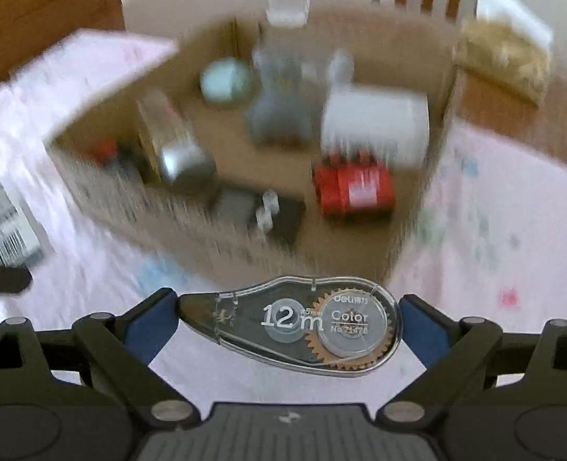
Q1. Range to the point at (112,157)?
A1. About 28.5 cm.

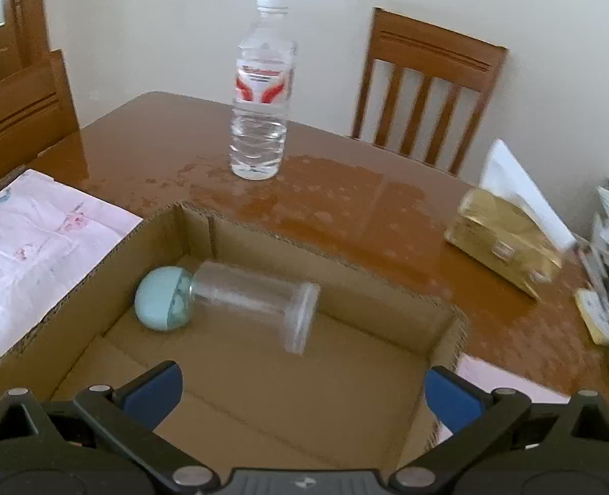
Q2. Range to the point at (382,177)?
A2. About 49.1 cm.

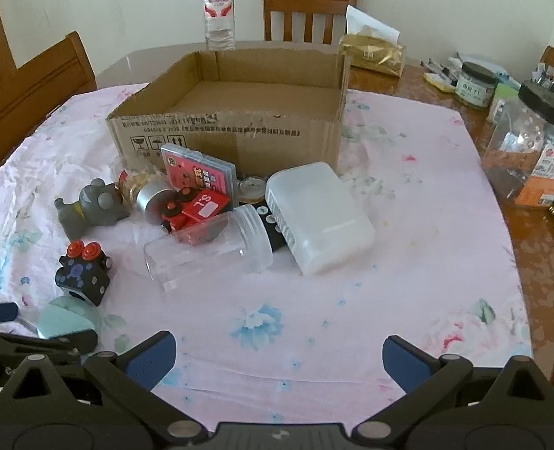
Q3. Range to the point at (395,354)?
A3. About 11.0 cm.

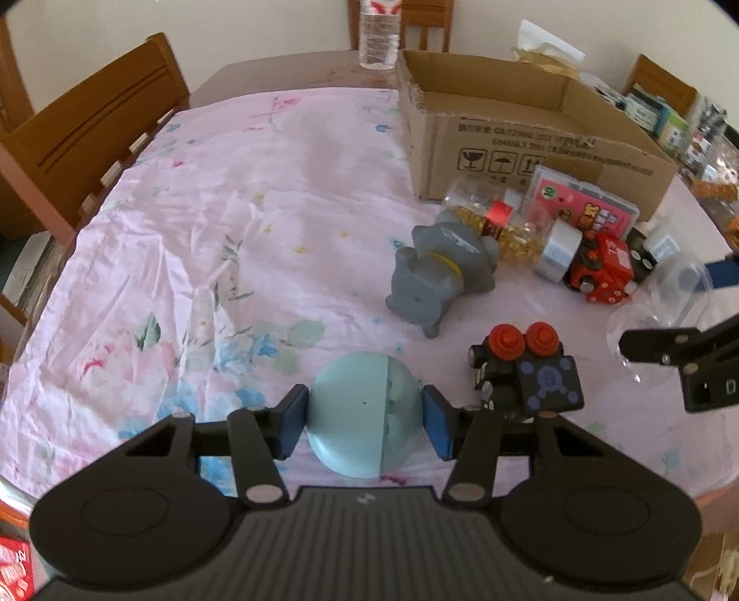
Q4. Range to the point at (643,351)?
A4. About 12.8 cm.

